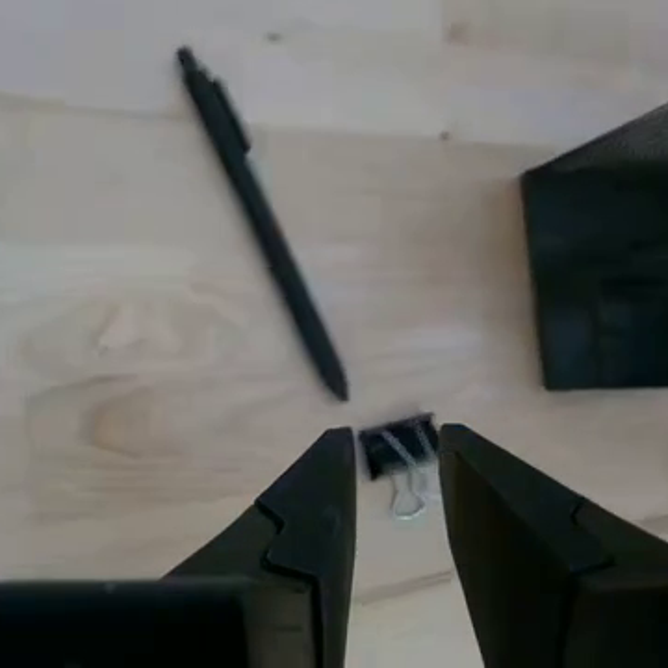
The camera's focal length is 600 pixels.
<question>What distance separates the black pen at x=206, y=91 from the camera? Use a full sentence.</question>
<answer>The estimated depth of the black pen from the camera is 22.7 cm.</answer>
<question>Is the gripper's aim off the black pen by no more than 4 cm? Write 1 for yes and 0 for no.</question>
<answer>0</answer>
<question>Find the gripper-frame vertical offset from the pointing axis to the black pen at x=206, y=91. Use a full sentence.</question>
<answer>The up/down move of the end effector in its own frame that lines it up with the black pen at x=206, y=91 is 6.6 cm up.</answer>
